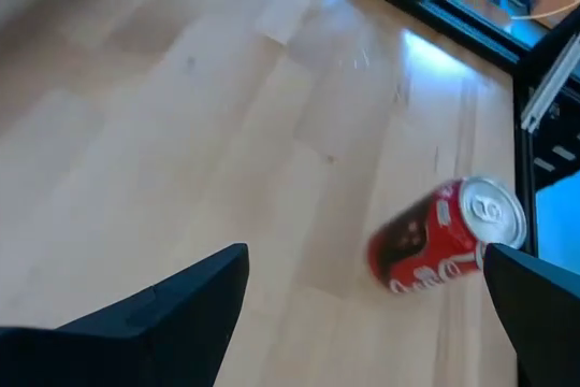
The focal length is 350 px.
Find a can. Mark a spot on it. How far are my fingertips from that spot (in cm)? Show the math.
Where the fingertips would meet: pixel (362, 258), depth ~ 11.0 cm
Can: pixel (426, 247), depth ~ 24.0 cm
Forward = object depth - fingertip depth = 24.0 - 11.0 = 13.0 cm
Right of the fingertips ~ 5.6 cm
Down from the fingertips ~ 1.6 cm
Total distance = sqrt(forward**2 + right**2 + down**2) = sqrt(13.0**2 + 5.6**2 + 1.6**2) = 14.2 cm
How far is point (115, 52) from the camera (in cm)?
31.0
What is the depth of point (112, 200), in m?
0.26
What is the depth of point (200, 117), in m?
0.31
